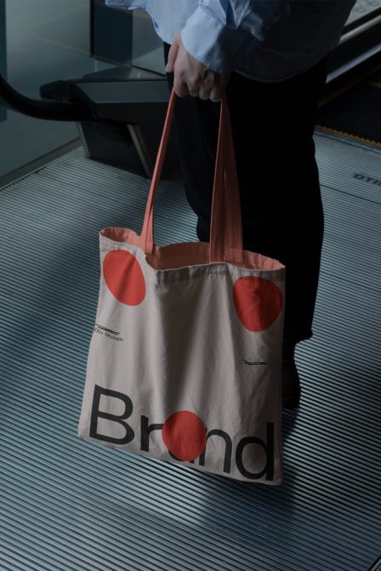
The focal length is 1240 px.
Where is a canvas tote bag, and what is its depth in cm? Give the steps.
Pixel: (190, 339)
Edges: (173, 90), (190, 465)
Apparent span = √((190 - 173)² + (465 - 90)²) = 375 px
Actual span ≈ 66.8 cm
Distance = focal length × actual span / apparent span = 1240 × 66.8 / 375 = 220.9 cm
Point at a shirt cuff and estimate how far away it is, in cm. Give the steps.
Pixel: (213, 42)
Edges: (187, 20), (238, 63)
Apparent span = √((238 - 187)² + (63 - 20)²) = 67 px
Actual span ≈ 10.7 cm
Distance = focal length × actual span / apparent span = 1240 × 10.7 / 67 = 198.0 cm
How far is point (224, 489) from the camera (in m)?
2.407
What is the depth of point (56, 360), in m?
2.712
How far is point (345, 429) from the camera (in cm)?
258.8
